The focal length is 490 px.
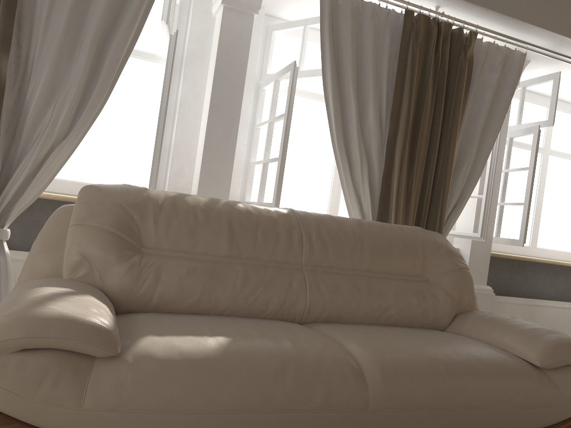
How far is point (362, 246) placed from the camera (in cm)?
217

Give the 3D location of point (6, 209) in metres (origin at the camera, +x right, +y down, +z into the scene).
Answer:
(-1.35, -0.02, 2.39)

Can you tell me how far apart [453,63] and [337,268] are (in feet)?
5.86

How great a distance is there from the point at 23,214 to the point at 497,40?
337cm

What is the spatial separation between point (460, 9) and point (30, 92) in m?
2.54

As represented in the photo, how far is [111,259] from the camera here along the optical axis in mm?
1699

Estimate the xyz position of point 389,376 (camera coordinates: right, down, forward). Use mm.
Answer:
(317, 495, 1505)

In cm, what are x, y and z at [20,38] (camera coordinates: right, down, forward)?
(-126, -83, 234)

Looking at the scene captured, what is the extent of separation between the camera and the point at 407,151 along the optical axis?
301 cm

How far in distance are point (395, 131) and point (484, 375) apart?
5.58 ft

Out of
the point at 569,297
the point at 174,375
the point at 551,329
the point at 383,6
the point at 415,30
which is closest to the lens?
the point at 174,375

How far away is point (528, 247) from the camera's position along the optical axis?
459 centimetres

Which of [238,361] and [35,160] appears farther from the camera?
[35,160]

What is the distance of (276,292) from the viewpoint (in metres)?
1.90

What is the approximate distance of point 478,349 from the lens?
5.87ft

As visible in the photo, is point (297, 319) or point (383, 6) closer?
point (297, 319)

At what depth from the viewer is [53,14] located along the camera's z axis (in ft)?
7.77

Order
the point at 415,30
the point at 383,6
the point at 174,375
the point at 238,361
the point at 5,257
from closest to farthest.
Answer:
the point at 174,375 < the point at 238,361 < the point at 5,257 < the point at 415,30 < the point at 383,6

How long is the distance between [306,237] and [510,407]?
96 centimetres

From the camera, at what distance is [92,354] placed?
122 cm

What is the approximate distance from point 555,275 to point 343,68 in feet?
10.00

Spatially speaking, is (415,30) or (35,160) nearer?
(35,160)

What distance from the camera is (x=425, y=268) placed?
7.47ft
